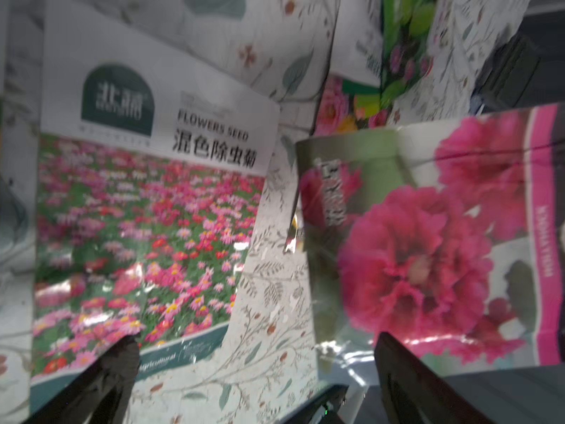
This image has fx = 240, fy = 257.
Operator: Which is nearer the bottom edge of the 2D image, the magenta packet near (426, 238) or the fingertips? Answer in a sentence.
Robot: The fingertips are nearer the bottom of the 2D image than the magenta packet near (426, 238).
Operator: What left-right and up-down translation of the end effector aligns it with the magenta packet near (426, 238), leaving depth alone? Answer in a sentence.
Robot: It needs 7.5cm to the right and 3.3cm up.
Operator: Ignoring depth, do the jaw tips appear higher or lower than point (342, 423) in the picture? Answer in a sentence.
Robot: The jaw tips are higher in the picture.
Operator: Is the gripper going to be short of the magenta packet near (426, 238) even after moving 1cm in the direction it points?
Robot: yes
